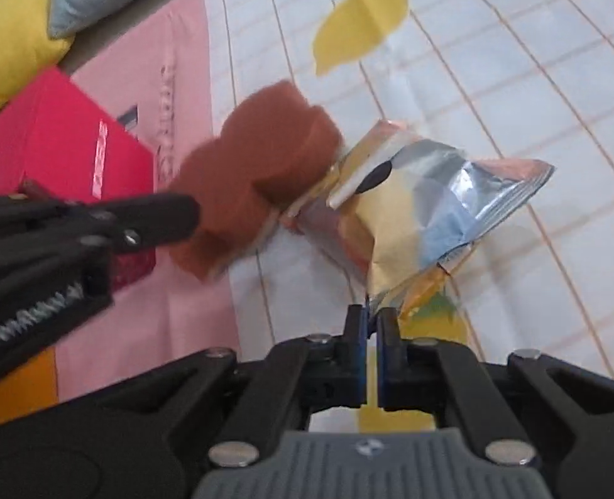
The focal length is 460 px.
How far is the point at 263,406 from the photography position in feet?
0.240

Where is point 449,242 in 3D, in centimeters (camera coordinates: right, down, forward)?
(4.4, -0.2, 14.1)

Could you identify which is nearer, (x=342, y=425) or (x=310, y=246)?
(x=342, y=425)

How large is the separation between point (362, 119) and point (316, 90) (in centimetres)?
5.0

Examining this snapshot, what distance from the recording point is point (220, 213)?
0.254m

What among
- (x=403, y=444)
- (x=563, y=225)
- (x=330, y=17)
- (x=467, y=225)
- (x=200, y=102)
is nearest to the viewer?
(x=403, y=444)

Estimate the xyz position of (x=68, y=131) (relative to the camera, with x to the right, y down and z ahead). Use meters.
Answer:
(-0.158, -0.072, 0.273)

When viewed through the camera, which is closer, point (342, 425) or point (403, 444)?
point (403, 444)

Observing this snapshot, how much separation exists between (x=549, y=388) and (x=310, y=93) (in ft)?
0.901

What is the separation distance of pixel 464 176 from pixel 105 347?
273 millimetres

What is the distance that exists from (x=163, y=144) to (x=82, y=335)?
16.3 cm

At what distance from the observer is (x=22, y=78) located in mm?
570

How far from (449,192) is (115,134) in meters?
0.271

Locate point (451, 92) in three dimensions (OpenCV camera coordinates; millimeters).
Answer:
(83, -91, 256)

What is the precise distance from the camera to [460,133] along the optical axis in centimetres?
24.4

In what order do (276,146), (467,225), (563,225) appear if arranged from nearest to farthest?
1. (467,225)
2. (563,225)
3. (276,146)

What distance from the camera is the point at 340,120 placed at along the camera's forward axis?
28.8cm

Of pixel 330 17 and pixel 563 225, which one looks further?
pixel 330 17

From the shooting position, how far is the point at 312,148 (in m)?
0.240

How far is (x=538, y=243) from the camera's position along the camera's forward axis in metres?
0.202

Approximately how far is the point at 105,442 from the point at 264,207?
0.203m

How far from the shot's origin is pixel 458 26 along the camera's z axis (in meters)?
0.274

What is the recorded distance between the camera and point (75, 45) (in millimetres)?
567
